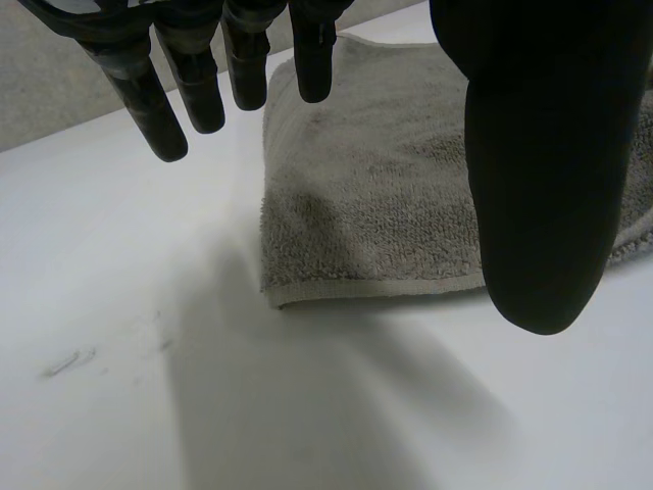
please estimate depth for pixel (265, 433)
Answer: 6.0 inches
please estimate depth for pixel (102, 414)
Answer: 6.8 inches
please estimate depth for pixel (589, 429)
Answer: 5.3 inches
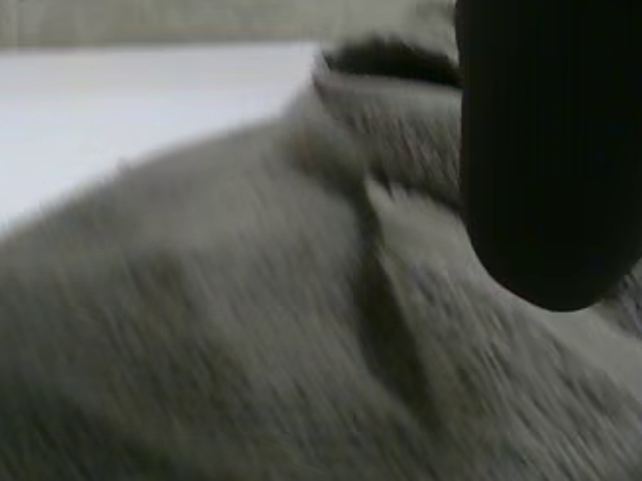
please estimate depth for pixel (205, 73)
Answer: 21.8 inches
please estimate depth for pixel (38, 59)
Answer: 22.6 inches
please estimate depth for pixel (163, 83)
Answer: 20.1 inches
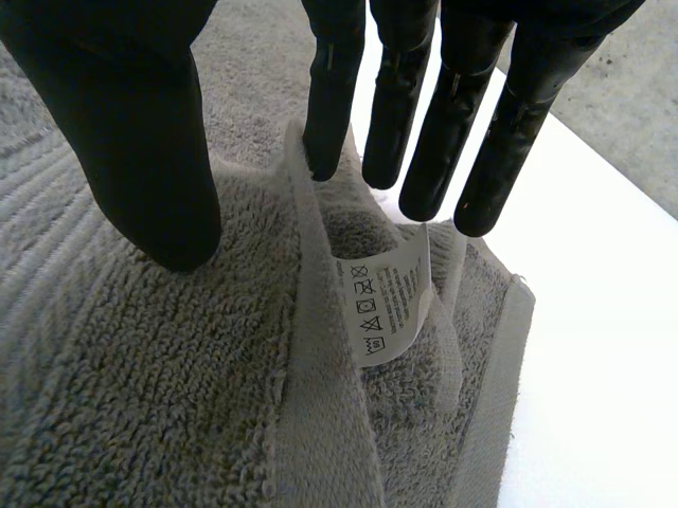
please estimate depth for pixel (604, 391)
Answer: 8.0 inches
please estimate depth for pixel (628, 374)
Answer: 8.8 inches
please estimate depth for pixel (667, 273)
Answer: 13.8 inches
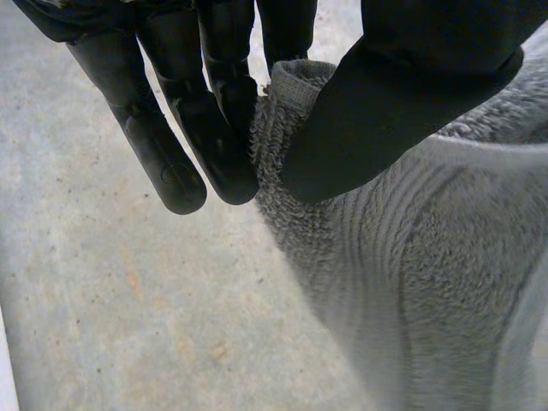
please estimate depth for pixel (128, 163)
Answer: 27.6 inches
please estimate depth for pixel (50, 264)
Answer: 24.4 inches
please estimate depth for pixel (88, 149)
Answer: 27.9 inches
